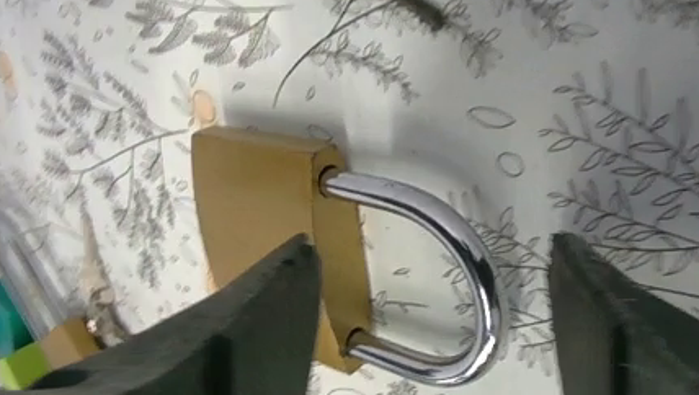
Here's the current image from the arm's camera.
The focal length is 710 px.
Estimate the depth separation of pixel x=208, y=59 relative to pixel x=696, y=278. [cm]

8.3 cm.

For pixel x=97, y=133 and pixel x=307, y=245, whose distance to the camera is larger?

Pixel x=97, y=133.

How far is pixel x=565, y=363 from where the picture was taken in cm?

13.7 cm.

Depth of pixel x=198, y=247 from the viewer in cm?

26.1 cm.

Is the camera more than 5 cm away from pixel x=165, y=390? Answer yes or no.

Yes.

